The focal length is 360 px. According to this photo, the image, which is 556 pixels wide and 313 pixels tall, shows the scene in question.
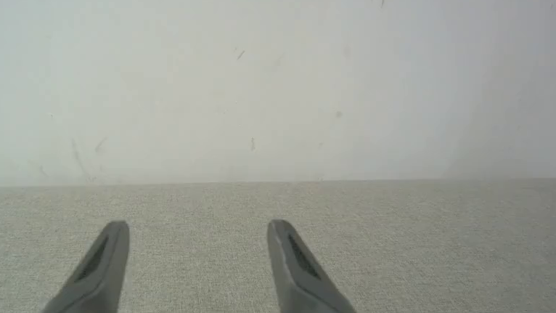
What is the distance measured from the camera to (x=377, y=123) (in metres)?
0.59

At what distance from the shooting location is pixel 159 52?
466 mm

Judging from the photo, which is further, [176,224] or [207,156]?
[207,156]

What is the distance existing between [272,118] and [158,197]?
24.0 cm

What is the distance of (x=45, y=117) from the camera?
0.46 m

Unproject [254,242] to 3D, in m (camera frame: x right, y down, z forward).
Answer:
(-0.019, 0.072, 0.294)

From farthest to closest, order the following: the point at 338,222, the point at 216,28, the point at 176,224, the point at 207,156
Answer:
the point at 207,156, the point at 216,28, the point at 338,222, the point at 176,224

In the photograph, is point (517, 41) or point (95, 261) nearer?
point (95, 261)

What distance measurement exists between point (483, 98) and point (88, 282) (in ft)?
2.14

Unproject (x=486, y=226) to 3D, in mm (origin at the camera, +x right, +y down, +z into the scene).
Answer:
(196, 68, 366)

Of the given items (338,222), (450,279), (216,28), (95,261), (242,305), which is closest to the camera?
(95,261)

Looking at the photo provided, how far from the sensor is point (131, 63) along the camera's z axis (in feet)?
1.52

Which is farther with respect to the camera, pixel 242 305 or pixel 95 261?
pixel 242 305

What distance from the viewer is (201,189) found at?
385mm

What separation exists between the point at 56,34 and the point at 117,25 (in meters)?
0.08

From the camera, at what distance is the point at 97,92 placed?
1.531 feet

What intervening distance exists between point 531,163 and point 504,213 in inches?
13.94

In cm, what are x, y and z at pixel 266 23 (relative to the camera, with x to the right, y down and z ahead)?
(-1.8, -16.9, 48.5)

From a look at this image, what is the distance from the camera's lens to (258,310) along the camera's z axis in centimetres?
22.5

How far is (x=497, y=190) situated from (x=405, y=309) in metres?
0.28

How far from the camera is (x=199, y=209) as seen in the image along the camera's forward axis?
339 millimetres

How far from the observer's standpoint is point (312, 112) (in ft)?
1.82

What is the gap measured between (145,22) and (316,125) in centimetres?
27.9
